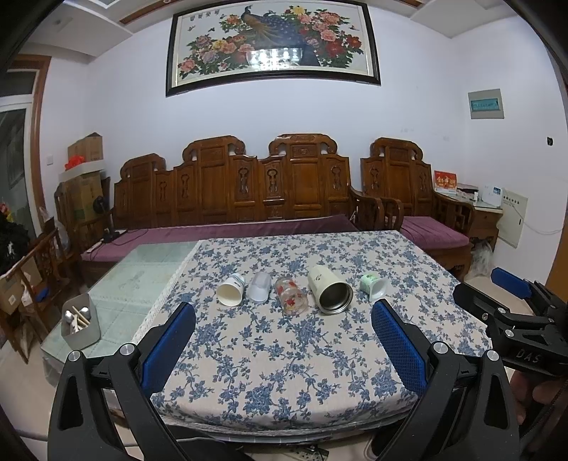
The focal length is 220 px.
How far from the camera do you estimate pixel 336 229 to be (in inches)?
53.78

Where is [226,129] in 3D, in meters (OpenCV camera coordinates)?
(-0.450, -0.876, 1.516)

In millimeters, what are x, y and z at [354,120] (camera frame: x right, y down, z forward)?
(566, -964, 1493)

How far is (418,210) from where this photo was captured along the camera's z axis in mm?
1602

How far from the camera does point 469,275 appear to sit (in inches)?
49.80

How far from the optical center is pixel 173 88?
4.386ft

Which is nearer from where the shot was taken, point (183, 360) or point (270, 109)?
point (183, 360)

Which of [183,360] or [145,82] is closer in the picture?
[183,360]

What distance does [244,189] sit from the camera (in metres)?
1.613

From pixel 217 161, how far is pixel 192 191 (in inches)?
12.36

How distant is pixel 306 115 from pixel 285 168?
469 mm

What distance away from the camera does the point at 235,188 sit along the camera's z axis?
5.286 feet

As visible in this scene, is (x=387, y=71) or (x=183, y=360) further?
(x=387, y=71)

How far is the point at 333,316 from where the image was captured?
506 millimetres

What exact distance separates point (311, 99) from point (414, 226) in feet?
3.997

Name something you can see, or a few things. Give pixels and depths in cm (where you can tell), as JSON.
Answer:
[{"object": "bare glass tabletop", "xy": [141, 277]}, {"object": "clear plastic cup", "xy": [260, 287]}, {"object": "floral tablecloth", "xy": [284, 354], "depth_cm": 40.5}, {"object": "carved wooden sofa", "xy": [248, 198], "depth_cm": 162.4}, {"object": "cream steel-lined tumbler", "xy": [329, 294], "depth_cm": 52.1}, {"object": "white paper cup", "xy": [231, 290], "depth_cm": 55.2}]

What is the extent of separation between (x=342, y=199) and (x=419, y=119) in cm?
108.7

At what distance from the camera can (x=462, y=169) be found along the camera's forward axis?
60.89 inches
